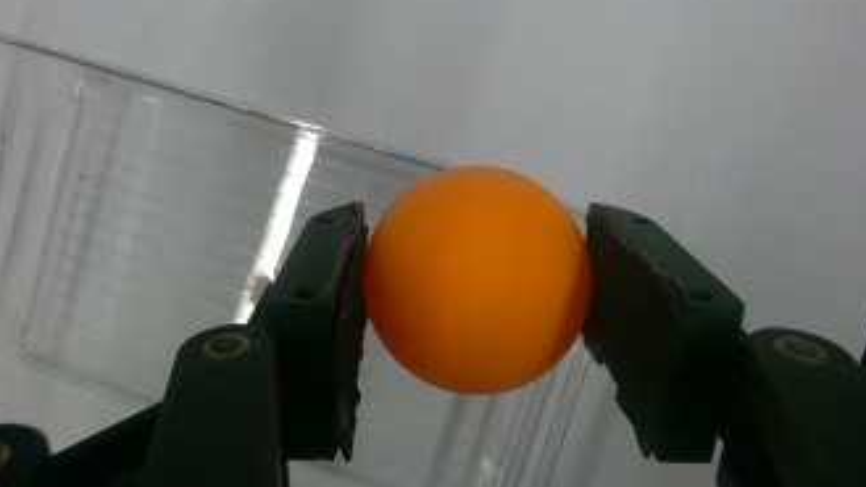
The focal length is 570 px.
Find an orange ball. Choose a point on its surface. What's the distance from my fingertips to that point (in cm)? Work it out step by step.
Where the fingertips would meet: at (475, 251), depth: about 11.4 cm
Orange ball: at (477, 256), depth: about 7.8 cm
Forward = object depth - fingertip depth = 7.8 - 11.4 = -3.6 cm
Right of the fingertips: about -0.3 cm
Down from the fingertips: about -0.2 cm
Straight-line distance = sqrt(forward^2 + right^2 + down^2) = sqrt((-3.6)^2 + (-0.3)^2 + (-0.2)^2) = 3.6 cm
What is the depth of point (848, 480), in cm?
4.6
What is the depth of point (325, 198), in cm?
26.8
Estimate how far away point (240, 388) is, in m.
0.057
